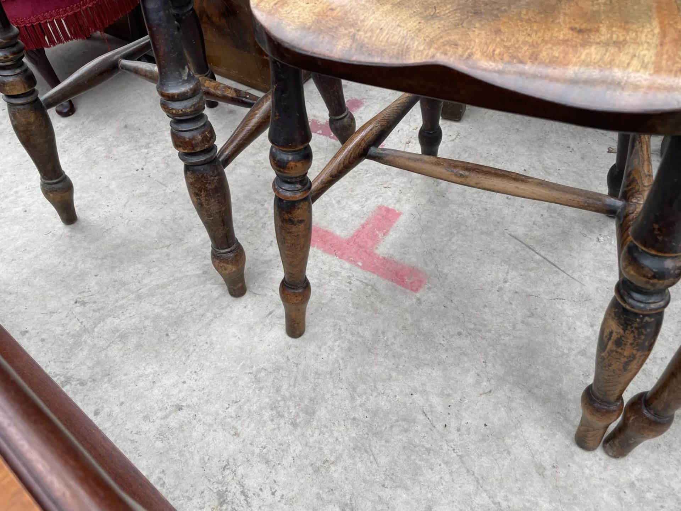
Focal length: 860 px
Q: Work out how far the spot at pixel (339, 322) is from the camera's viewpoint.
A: 139.7 cm
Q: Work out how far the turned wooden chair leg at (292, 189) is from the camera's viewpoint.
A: 112.8 cm
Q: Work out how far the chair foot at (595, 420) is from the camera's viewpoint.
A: 113.0 cm
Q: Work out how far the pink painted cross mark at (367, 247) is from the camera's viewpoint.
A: 153.7 cm
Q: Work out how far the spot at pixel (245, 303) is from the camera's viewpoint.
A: 144.0 cm
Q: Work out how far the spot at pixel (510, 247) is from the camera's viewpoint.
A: 151.0 cm
